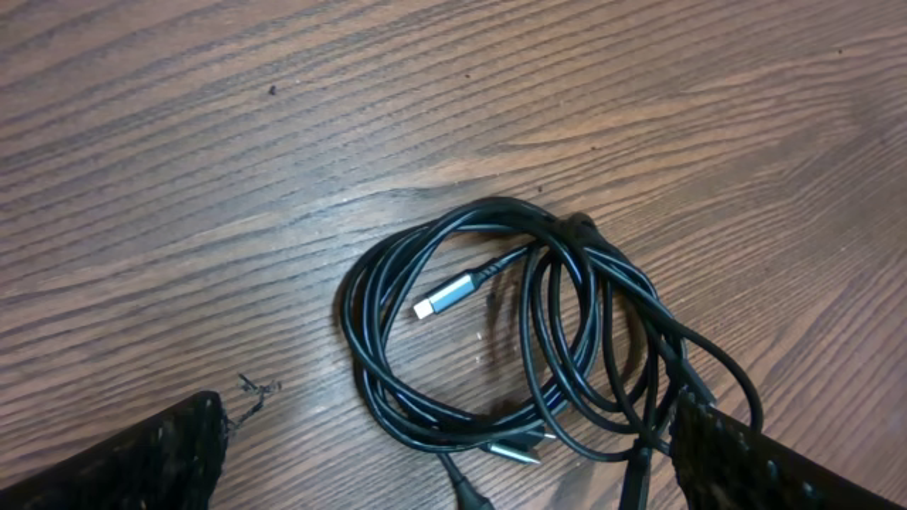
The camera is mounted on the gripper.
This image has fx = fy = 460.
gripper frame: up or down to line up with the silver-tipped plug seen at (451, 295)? Down
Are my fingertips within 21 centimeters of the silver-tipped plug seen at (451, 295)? Yes
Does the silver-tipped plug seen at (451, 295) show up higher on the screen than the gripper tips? Yes
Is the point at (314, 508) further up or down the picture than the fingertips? Down
